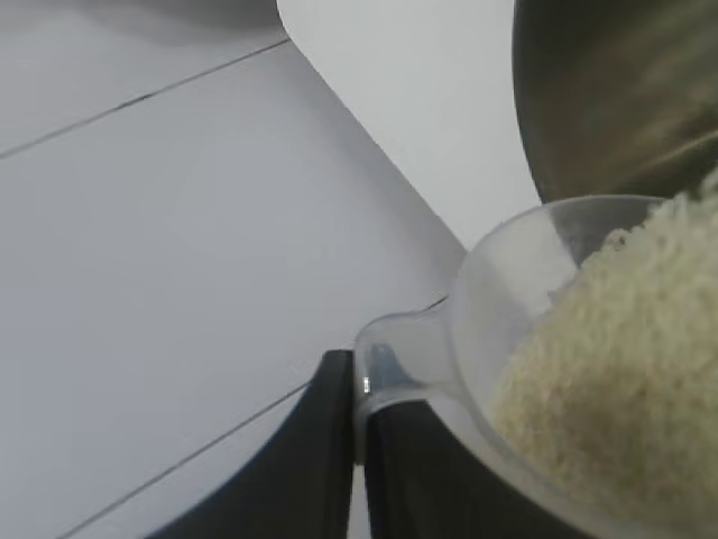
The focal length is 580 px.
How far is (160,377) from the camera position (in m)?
0.528

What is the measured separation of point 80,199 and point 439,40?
448 mm

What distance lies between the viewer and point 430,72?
0.382 metres

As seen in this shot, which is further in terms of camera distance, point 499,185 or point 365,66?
point 365,66

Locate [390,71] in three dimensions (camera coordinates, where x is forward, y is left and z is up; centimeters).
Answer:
(42.4, -1.8, 13.4)

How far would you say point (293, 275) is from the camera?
1.949ft

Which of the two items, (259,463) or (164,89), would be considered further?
(164,89)

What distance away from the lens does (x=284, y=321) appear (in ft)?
1.856

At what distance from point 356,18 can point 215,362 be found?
0.323 m

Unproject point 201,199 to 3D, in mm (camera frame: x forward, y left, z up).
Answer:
(638, 181, 61)

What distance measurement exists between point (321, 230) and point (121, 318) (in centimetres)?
21.6

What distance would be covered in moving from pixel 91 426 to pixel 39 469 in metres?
0.049

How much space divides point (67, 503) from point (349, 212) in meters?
0.373

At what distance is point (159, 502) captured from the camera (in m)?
0.473

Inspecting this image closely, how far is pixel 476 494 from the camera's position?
68 mm

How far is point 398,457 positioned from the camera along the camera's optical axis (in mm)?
79

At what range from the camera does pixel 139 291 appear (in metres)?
0.574

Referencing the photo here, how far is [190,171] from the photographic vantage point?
65.8 cm

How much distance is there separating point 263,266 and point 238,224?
0.061 metres

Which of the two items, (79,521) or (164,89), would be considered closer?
(79,521)

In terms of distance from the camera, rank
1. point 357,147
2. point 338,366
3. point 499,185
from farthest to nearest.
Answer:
point 357,147 → point 499,185 → point 338,366

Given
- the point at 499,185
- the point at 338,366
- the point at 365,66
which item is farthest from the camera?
the point at 365,66

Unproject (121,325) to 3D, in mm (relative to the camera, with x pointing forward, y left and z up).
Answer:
(554, 232, -67)
